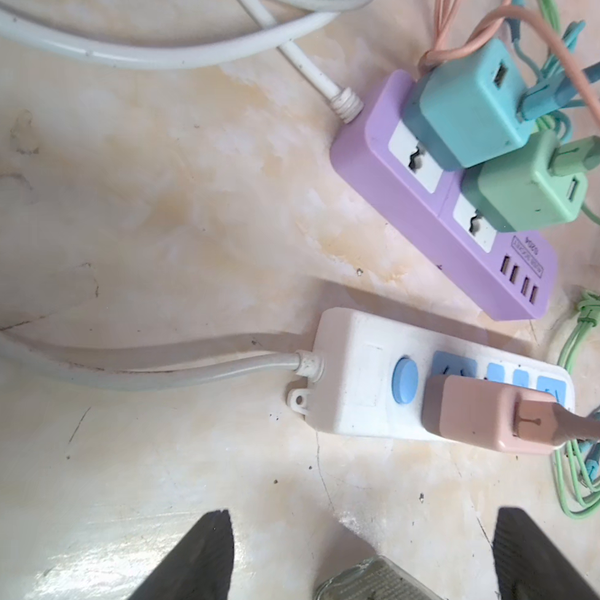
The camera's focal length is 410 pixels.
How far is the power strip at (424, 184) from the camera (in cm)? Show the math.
True span ≈ 15.3 cm
Opposite edges: (363, 111), (534, 318)
Apparent span = sqrt((534 - 363)^2 + (318 - 111)^2) = 268 px
Depth = focal length * true span / apparent span = 410 * 15.3 / 268 = 23.4 cm
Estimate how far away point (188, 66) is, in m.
0.160
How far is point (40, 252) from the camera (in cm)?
14.2
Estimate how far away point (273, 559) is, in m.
0.184
